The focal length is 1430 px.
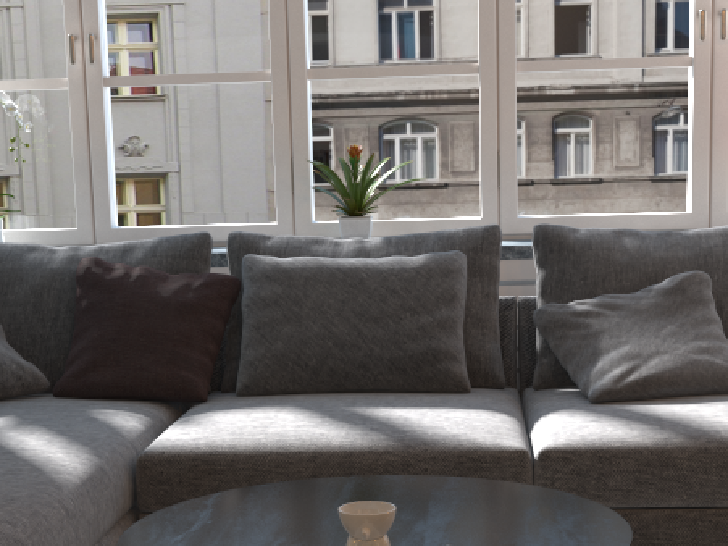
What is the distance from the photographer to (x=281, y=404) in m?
3.83

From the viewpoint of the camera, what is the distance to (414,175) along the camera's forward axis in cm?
6011

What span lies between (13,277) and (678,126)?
178ft

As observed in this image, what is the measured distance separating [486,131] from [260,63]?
56583 mm

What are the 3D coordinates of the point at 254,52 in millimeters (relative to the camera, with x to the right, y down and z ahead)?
(-4572, -9076, 60623)

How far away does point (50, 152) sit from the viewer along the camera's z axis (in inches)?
2464

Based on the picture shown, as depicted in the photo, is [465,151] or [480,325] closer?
[480,325]

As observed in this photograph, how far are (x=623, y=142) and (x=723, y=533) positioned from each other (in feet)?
181

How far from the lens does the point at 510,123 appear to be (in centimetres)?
478

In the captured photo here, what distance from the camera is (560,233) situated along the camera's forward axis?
422cm

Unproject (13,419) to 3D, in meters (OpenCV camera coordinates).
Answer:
(-0.92, 0.38, 3.70)

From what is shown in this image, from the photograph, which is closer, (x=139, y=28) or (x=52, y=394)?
(x=52, y=394)

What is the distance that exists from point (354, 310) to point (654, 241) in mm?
910

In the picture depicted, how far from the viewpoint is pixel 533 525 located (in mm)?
2344

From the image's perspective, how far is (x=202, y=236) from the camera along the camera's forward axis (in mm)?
4320

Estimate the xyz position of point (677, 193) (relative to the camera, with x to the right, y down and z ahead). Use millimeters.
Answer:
(12232, -3067, 56581)

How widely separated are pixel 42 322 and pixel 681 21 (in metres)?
54.7

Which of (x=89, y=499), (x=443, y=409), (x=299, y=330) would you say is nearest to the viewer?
(x=89, y=499)

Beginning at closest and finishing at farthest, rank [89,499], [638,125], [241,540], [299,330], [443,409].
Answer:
1. [241,540]
2. [89,499]
3. [443,409]
4. [299,330]
5. [638,125]

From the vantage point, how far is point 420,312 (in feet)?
13.2

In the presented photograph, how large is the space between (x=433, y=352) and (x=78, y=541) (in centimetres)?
135

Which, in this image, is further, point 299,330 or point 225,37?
point 225,37

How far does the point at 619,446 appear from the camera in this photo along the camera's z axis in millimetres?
3334
